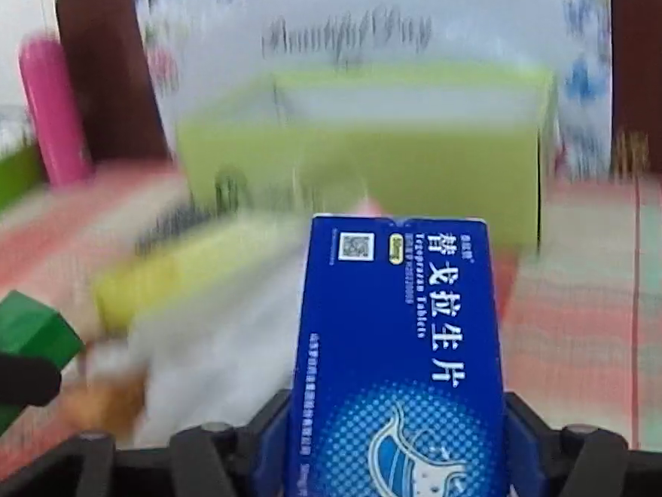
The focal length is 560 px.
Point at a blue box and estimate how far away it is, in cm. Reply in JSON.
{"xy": [395, 454], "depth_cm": 11.7}
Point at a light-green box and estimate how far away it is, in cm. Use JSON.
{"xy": [437, 140], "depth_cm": 34.3}
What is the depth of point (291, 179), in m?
0.397
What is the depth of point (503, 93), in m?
0.465
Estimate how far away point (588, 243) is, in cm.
38.1
